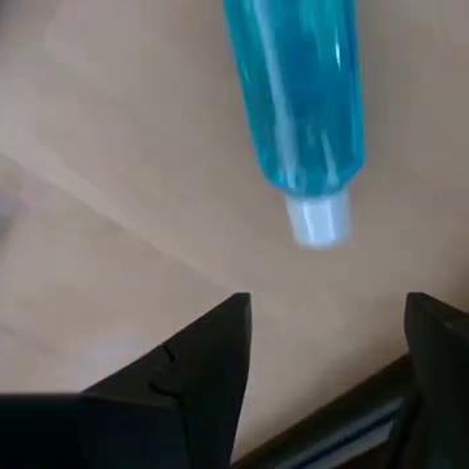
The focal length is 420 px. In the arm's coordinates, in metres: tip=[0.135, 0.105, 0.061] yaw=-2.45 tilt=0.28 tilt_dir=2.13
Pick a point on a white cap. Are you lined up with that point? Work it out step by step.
White cap: pixel (318, 214)
Spot straight below the gripper: (322, 190)
Error right in the image ≈ -0.001 m
Error up in the image ≈ -0.014 m
Image right, in the arm's axes = (cos(yaw), sin(yaw)) = (cos(-2.45), sin(-2.45)) = (-0.770, -0.638)
Image up, in the arm's axes = (-sin(yaw), cos(yaw)) = (0.638, -0.770)
Move = error right * image right + error up * image up = -0.001 * (-0.770, -0.638) + (-0.014) * (0.638, -0.770) = (-0.008, 0.011) m
Target = tip + move = (0.135, 0.105) + (-0.008, 0.011) = (0.127, 0.116) m
Length of the move = sqrt((-0.008)^2 + 0.011^2) = 0.014 m
Lined up (within 0.02 m)? 0.014 < 0.02, so yes
